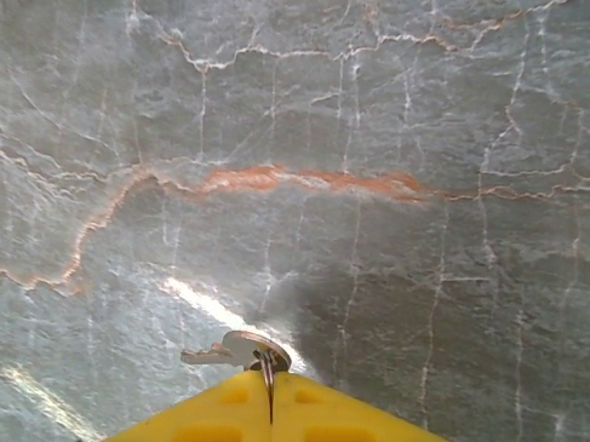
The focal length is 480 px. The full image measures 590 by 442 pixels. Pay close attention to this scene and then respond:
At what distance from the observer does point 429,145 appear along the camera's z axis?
10.2cm

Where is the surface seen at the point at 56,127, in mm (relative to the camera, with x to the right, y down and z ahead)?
(-70, -28, 136)

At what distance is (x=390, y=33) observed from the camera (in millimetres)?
104

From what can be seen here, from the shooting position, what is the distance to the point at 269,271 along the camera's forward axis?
0.116 m

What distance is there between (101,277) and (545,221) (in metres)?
0.113

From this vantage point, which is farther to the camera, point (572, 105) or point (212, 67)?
point (212, 67)

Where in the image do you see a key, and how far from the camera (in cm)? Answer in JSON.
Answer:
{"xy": [235, 351], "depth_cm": 12.0}

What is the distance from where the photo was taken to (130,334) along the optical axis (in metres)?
0.131

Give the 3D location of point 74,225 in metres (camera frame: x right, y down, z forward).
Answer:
(-0.065, 0.001, 0.136)

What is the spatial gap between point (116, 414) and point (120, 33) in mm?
108

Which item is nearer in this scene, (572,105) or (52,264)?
(572,105)

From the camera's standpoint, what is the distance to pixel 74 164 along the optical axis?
0.135 m

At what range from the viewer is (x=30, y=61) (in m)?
0.138

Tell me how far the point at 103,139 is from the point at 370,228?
0.078 m

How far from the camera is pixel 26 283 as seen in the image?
14.3cm

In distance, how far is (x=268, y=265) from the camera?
11.6 cm

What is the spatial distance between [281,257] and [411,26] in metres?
0.059

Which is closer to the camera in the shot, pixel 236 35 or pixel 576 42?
pixel 576 42
